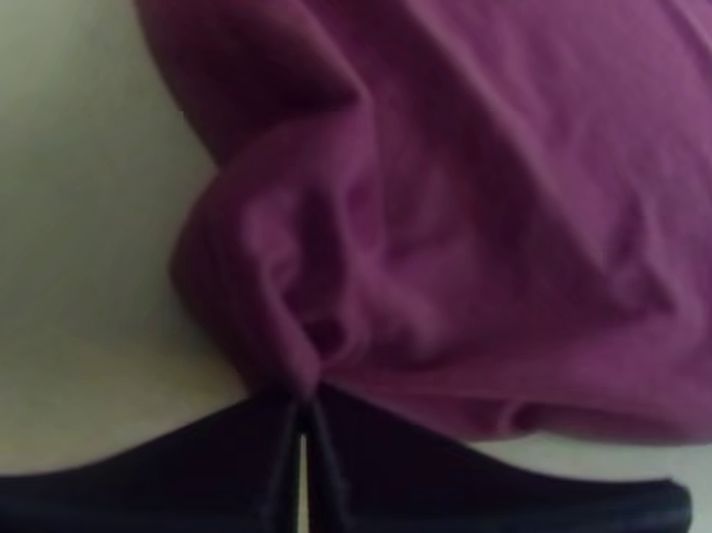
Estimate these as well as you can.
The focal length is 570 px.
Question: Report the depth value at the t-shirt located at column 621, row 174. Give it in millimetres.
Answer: 176 mm.

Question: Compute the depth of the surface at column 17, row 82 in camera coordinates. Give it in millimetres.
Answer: 134 mm.

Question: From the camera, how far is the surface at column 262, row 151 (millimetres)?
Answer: 128 mm.

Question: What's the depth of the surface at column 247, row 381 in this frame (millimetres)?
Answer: 125 mm.

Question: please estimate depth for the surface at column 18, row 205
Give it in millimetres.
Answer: 124 mm.

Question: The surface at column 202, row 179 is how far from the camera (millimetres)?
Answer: 140 mm.

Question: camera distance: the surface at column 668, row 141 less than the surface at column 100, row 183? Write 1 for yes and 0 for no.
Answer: 0

